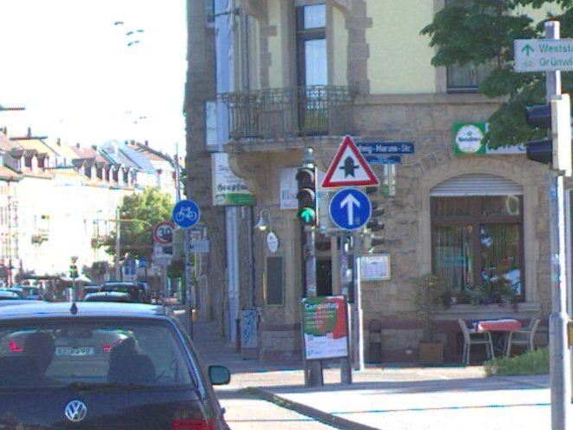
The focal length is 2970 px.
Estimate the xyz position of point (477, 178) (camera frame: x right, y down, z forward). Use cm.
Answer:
(368, -70, 5712)

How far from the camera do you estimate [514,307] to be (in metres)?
56.9

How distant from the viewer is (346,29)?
5860cm

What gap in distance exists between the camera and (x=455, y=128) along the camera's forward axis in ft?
187

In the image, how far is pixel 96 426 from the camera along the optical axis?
585 inches

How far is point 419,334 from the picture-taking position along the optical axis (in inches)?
2244

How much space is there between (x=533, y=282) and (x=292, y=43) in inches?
279

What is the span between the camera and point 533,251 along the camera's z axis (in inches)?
2394

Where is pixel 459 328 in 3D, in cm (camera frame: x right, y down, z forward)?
(332, 216, 5689)

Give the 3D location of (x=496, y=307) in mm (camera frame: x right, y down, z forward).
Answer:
(4034, 1758, 57179)

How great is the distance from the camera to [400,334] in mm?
57064

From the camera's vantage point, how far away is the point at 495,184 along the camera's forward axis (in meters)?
57.3

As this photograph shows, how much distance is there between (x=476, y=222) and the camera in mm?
57430
